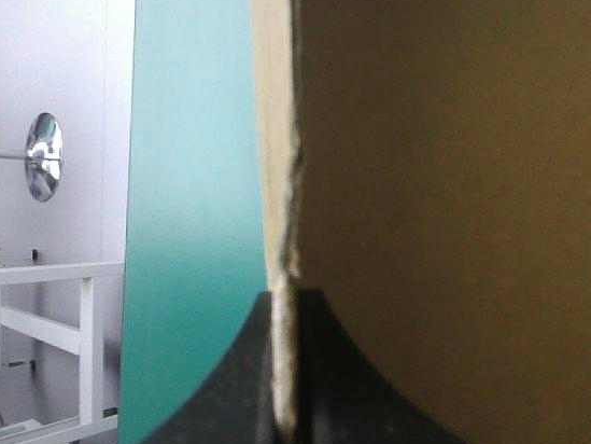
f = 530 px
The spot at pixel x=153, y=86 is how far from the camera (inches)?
Approx. 19.8 inches.

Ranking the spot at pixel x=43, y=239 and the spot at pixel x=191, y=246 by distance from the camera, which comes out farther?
The spot at pixel x=43, y=239.

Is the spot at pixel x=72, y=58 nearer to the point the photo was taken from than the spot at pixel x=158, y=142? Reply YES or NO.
NO.

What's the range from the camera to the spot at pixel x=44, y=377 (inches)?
Approx. 90.7 inches.

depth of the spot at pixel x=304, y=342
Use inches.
Approx. 3.8 inches.

